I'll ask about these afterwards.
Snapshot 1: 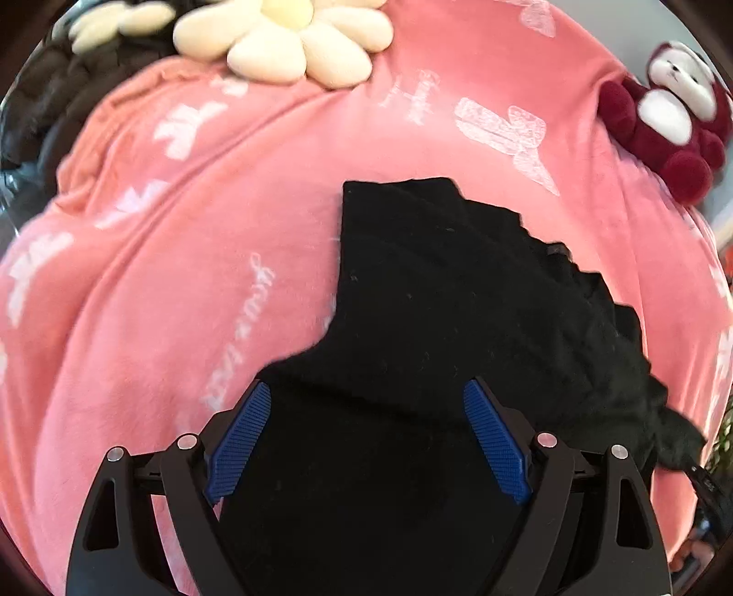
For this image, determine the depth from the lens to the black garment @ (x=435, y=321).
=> That's 15.4 cm.
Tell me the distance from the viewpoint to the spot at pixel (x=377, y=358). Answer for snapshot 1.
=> Somewhere near 13.6 cm.
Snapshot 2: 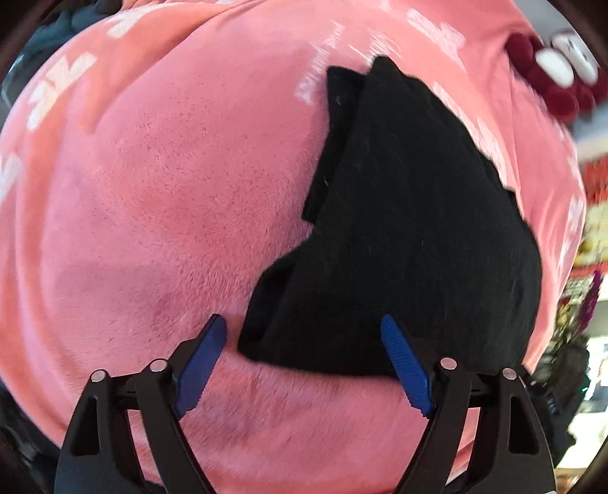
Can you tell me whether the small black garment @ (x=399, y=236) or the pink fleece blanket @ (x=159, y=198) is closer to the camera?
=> The pink fleece blanket, I think.
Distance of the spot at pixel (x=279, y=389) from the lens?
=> The spot at pixel (x=279, y=389) sits about 11.2 cm away.
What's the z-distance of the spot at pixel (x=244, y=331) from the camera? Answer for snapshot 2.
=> Around 10.9 cm.
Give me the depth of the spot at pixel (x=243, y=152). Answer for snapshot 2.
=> I'd estimate 12.4 cm.
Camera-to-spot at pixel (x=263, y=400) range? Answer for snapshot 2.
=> The camera is 10.9 cm from the spot at pixel (x=263, y=400).
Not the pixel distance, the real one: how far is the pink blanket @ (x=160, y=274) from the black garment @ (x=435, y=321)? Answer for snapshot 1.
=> 18.2 cm
